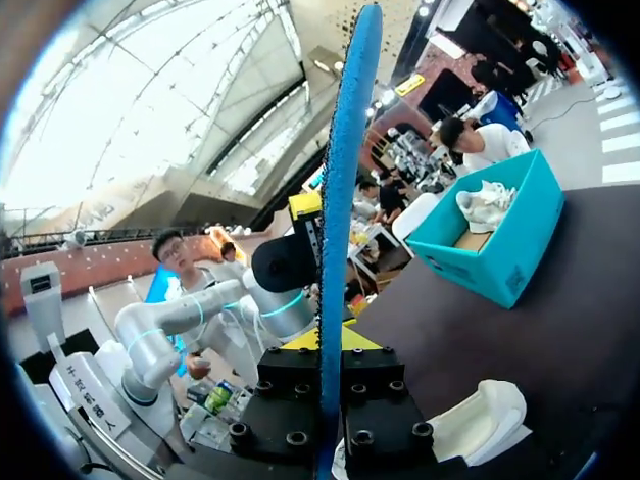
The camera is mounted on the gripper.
**Question:** I'm wondering how far the teal cardboard shoebox at (501, 243) is from the spot at pixel (507, 205).
**Answer:** 0.18 metres

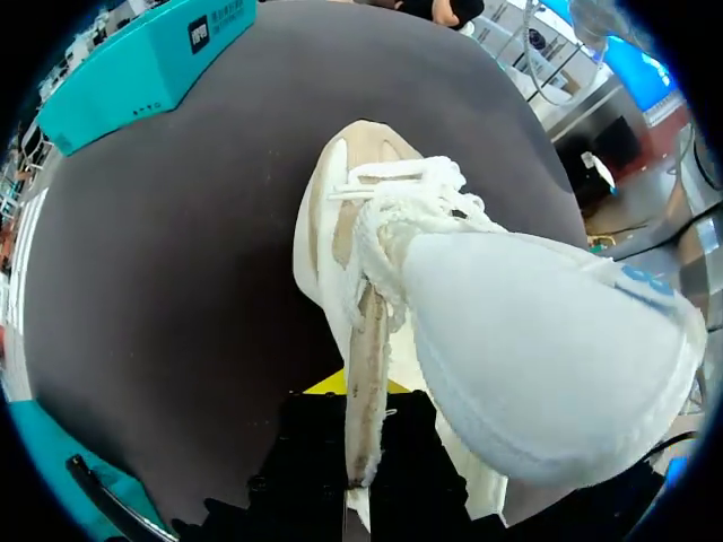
**Question:** I'm wondering how far the spot at pixel (272, 417) is from the spot at pixel (188, 298).
**Answer:** 0.11 metres

